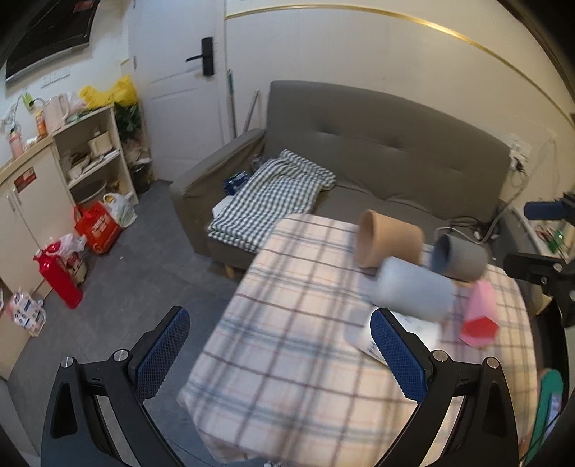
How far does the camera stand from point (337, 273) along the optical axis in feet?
1.052

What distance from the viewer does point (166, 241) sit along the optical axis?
1.124 metres

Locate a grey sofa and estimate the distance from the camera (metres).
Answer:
[377, 151], 0.783 metres

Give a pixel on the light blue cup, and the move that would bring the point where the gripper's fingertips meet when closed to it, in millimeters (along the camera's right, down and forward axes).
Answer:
(413, 293), offset (159, 21, 92)

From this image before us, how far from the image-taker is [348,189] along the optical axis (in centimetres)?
89.9

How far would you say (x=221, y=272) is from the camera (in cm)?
96.9

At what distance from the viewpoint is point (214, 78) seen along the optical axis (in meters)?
0.939

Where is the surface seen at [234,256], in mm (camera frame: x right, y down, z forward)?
(-154, 35, 742)

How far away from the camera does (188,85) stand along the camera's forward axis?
1.009 meters

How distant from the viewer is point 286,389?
201 millimetres

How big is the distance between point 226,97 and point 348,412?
1356 millimetres

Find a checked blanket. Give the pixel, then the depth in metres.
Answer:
(273, 198), 0.758 metres

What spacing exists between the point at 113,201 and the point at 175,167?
1.896 ft

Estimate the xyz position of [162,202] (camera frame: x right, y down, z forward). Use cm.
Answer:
(-84.2, -31.6, 142.3)

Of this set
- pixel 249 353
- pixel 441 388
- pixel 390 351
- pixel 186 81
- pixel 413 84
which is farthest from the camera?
pixel 186 81

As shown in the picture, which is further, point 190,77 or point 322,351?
point 190,77

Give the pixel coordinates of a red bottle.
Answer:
[58,277]

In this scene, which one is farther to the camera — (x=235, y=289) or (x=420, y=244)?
(x=235, y=289)

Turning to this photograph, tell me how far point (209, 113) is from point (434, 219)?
4.334 ft

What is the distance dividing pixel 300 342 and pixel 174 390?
2.161 ft

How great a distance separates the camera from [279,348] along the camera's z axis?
0.237 m
